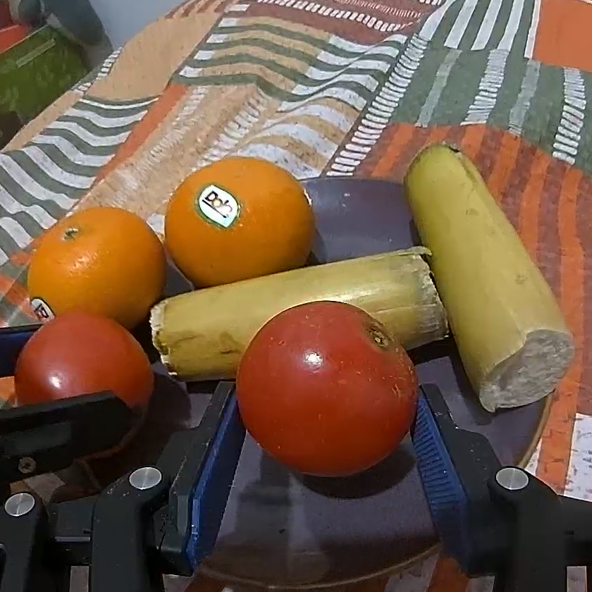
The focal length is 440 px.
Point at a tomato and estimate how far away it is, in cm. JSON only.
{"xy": [327, 387], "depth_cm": 9.7}
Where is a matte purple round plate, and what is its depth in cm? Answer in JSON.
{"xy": [292, 531], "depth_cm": 12.2}
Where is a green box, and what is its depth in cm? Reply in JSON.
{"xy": [2, 94], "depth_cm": 98.2}
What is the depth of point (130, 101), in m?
0.36
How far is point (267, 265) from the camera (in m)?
0.17
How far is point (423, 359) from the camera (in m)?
0.16
